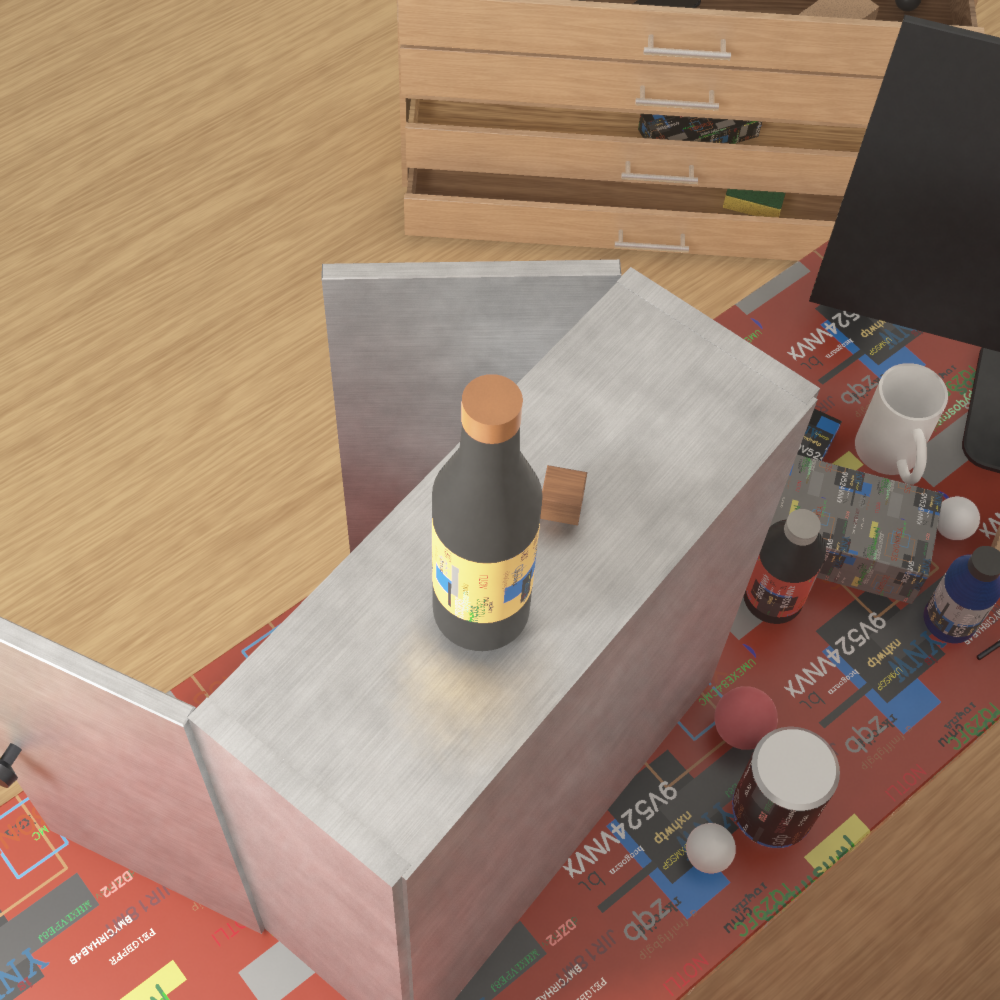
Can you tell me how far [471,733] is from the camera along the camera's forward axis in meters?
0.93

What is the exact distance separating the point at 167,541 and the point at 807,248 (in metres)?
1.17

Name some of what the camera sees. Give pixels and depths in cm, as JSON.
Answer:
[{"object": "ball", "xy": [745, 717], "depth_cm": 138.9}]

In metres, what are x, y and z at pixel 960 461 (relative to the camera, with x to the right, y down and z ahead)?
(0.469, -0.039, 1.596)

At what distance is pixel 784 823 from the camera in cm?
132.5

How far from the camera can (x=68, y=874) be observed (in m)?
1.35

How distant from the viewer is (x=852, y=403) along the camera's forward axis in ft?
5.34

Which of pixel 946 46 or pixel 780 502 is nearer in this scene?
pixel 946 46

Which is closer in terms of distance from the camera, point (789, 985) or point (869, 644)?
point (869, 644)

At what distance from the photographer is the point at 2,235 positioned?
2.67 m

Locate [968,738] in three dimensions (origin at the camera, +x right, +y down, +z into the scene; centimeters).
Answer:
(43.2, 22.0, 144.5)

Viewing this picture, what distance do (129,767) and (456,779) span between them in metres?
0.27

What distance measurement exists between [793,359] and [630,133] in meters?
1.13

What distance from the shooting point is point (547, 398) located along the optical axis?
3.434 ft

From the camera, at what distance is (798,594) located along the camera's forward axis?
1.45 m

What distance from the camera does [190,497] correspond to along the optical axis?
95.69 inches

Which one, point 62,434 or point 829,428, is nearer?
point 829,428

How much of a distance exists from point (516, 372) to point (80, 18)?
207.5cm
